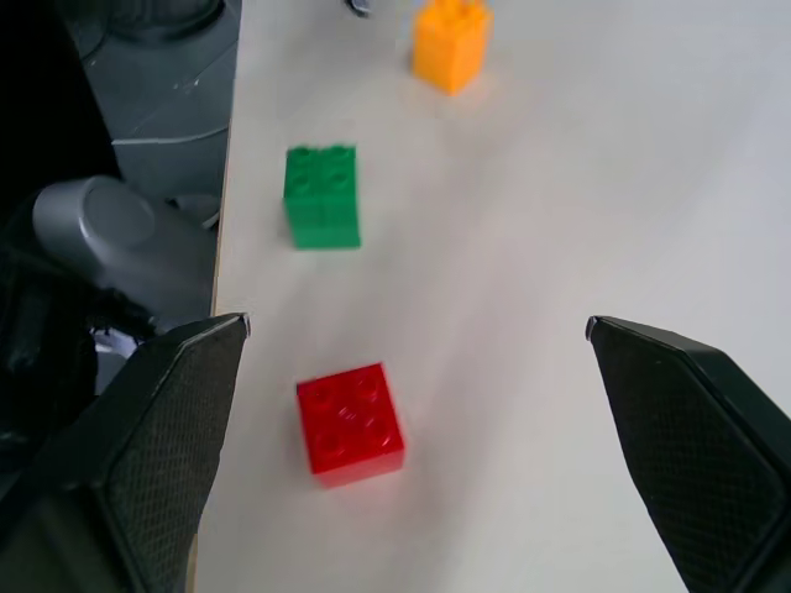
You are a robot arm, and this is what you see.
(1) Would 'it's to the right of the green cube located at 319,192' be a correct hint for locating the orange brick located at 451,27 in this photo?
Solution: yes
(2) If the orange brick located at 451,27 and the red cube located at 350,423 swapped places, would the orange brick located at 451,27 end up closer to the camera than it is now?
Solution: yes
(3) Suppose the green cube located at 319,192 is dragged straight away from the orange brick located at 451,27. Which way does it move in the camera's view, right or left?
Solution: left
